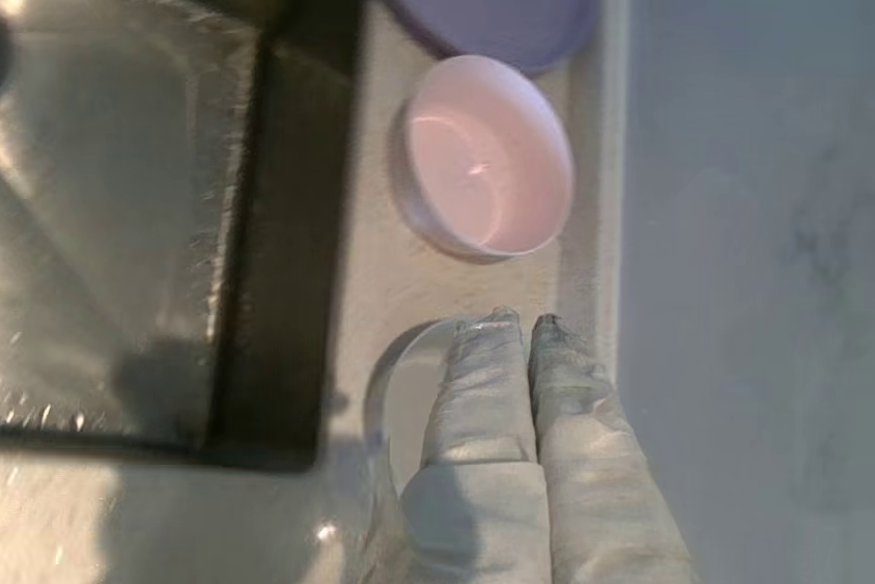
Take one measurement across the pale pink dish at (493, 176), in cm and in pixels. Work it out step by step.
Physical size: about 12.7 cm
Edges: (463, 56), (514, 255)
Apparent size = sqrt((514 - 463)^2 + (255 - 56)^2) = 205 px
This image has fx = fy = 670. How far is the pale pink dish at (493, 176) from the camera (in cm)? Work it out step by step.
Distance = focal length * physical size / apparent size = 670 * 12.7 / 205 = 41.5 cm
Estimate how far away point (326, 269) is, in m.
0.41
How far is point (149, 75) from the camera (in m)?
0.56
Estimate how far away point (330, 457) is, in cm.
37.8
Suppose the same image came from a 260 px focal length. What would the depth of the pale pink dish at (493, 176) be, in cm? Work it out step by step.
Distance = focal length * physical size / apparent size = 260 * 12.7 / 205 = 16.1 cm
